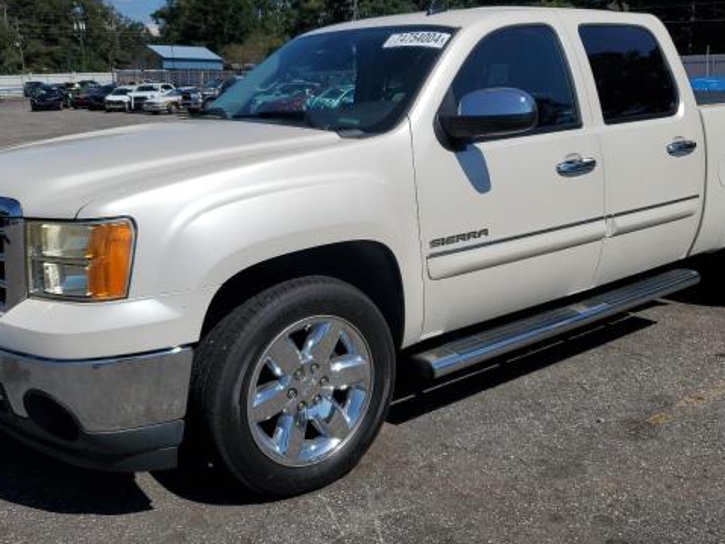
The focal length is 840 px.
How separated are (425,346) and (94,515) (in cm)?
165

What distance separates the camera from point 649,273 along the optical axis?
199 inches

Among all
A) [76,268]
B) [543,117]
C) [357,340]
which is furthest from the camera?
[543,117]

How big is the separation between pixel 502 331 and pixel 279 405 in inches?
48.5

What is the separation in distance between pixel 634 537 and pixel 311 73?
2607mm

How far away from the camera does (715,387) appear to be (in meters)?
4.32

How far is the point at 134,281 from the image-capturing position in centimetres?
274

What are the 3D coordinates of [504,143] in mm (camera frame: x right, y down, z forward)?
(631, -574, 3708)

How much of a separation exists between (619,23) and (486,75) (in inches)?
48.3

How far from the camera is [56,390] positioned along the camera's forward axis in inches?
108

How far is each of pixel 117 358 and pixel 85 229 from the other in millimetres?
431

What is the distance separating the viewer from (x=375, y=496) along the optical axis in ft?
10.9

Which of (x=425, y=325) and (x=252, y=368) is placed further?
(x=425, y=325)

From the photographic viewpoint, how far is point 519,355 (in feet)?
15.7

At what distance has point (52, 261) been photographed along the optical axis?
2796 mm

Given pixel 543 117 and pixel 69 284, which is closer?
pixel 69 284

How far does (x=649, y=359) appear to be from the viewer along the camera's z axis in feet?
15.5

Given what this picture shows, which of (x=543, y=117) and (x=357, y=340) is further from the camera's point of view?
(x=543, y=117)

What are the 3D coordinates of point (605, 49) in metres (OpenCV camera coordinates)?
(1.30, -1.19, 4.41)

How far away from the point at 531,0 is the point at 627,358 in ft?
205

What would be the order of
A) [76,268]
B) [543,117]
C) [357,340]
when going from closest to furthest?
[76,268], [357,340], [543,117]

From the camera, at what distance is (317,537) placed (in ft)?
9.94

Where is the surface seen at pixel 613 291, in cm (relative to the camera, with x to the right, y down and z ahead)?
(138, 11, 457)
